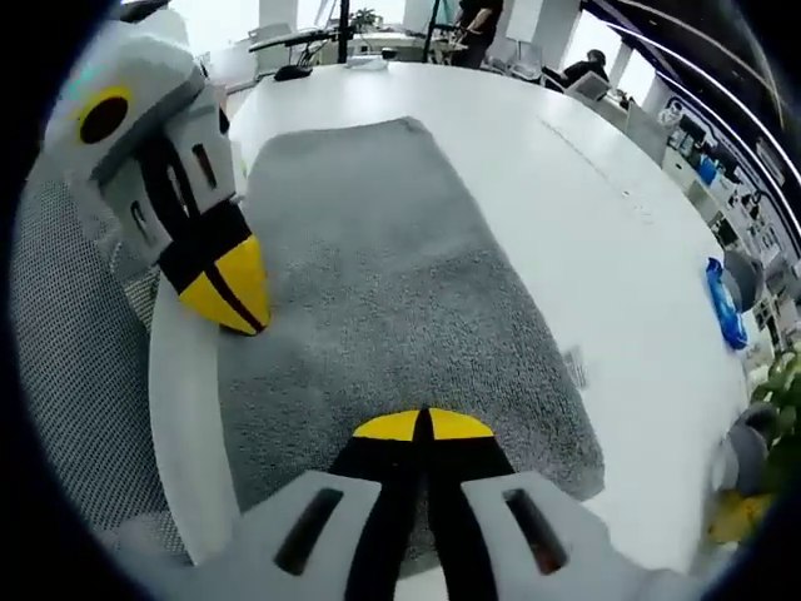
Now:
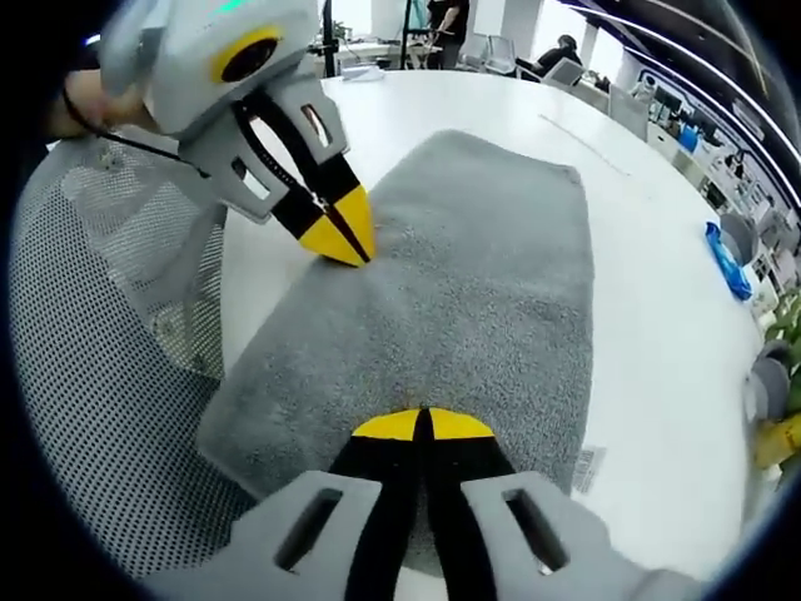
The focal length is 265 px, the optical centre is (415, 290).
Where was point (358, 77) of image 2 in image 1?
[361, 65]
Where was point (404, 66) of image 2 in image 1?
[427, 60]
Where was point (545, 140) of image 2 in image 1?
[534, 147]
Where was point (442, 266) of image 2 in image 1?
[335, 276]
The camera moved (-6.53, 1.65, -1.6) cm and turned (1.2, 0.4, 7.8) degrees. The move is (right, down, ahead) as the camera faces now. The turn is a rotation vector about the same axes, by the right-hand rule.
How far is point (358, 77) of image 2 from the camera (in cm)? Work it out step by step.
In image 1: (361, 65)
Lens distortion: too large to triangulate
Depth ≈ 49.3 cm
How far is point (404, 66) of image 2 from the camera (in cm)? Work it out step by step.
In image 1: (427, 60)
Lens distortion: too large to triangulate
Depth ≈ 159.2 cm
